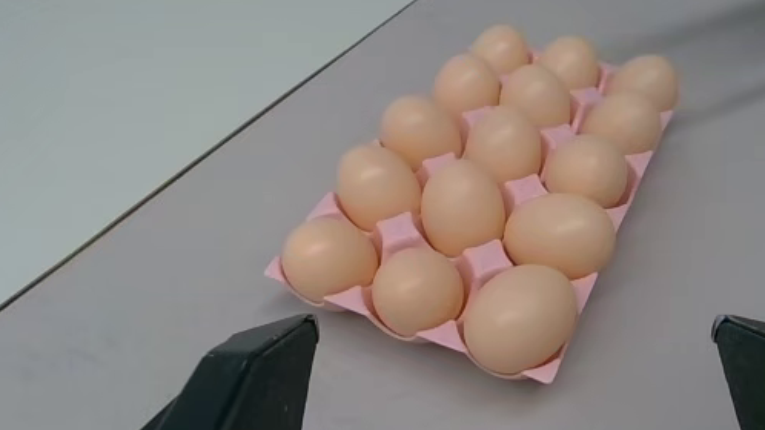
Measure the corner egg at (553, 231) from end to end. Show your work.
Physical size ≈ 4.5 cm
Opposite edges: (509, 219), (613, 248)
Size in pixels = √((613 − 509)² + (248 − 219)²) = 108 px
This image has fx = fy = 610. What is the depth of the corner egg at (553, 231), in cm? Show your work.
Depth = focal length × physical size ÷ size in pixels = 610 × 4.5 ÷ 108 = 25.4 cm
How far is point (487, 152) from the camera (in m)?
0.289
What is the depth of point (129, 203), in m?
0.331
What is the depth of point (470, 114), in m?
0.323
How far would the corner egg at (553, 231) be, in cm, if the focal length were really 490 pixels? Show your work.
Depth = focal length × physical size ÷ size in pixels = 490 × 4.5 ÷ 108 = 20.4 cm
